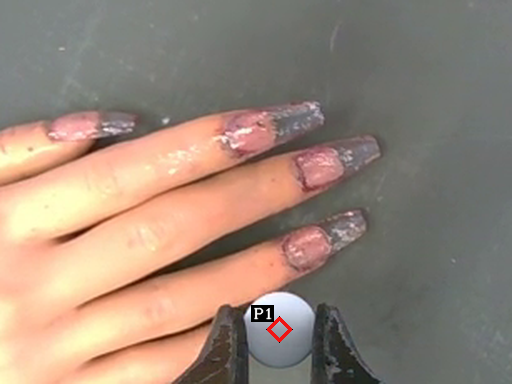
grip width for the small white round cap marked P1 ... 1.3 cm.
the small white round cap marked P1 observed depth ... 13.1 cm.
